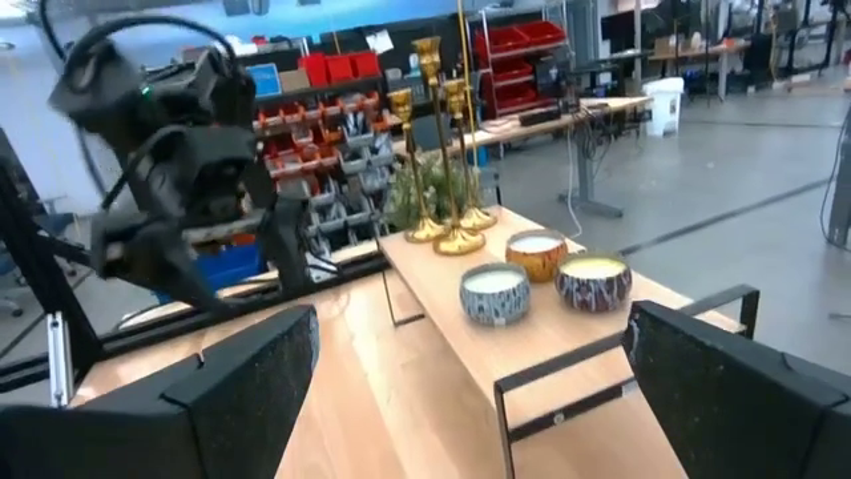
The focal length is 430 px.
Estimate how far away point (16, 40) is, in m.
4.50
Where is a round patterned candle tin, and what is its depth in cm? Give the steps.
Pixel: (595, 274)
Endpoints: (556, 278), (630, 286)
Size in the image = √((630 − 556)² + (286 − 278)²) = 74 px
Real size ≈ 5.9 cm
Distance = focal length × real size ÷ size in the image = 430 × 5.9 ÷ 74 = 34.3 cm
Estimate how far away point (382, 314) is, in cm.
72.3
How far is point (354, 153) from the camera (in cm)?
248.0
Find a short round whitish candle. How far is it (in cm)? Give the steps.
Pixel: (495, 293)
Endpoints: (460, 294), (529, 294)
Size in the image = 529 − 460 = 69 px
Real size ≈ 5.9 cm
Distance = focal length × real size ÷ size in the image = 430 × 5.9 ÷ 69 = 36.8 cm
